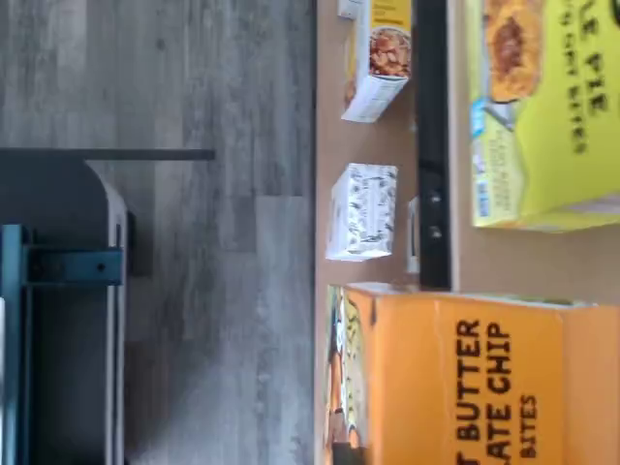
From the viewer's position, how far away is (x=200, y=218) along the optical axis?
100.2 centimetres

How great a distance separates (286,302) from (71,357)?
16.57 inches

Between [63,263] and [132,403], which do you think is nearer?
[63,263]

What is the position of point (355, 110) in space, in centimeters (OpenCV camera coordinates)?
(5.8, -21.0, 92.7)

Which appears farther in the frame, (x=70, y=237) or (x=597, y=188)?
(x=70, y=237)

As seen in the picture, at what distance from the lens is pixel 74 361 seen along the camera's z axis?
0.646 m

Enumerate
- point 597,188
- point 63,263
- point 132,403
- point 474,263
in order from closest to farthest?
point 597,188, point 474,263, point 63,263, point 132,403

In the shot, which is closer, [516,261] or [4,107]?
[516,261]

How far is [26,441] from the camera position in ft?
1.961

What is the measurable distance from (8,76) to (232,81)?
14.81 inches

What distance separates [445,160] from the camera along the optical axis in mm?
328

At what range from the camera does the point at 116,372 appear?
0.692m

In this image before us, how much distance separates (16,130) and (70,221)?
439 millimetres

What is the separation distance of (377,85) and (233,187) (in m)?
0.325

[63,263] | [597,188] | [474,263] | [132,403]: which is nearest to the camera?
[597,188]

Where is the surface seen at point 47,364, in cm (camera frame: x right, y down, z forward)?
(-29.5, 13.3, 64.2)

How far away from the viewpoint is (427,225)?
337 mm

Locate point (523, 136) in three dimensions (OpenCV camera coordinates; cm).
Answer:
(9.0, -4.7, 25.8)

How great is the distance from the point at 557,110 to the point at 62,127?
937mm

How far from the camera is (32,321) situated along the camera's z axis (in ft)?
2.069

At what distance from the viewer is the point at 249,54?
3.429 feet

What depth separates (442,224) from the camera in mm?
326

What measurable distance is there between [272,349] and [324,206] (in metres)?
0.258
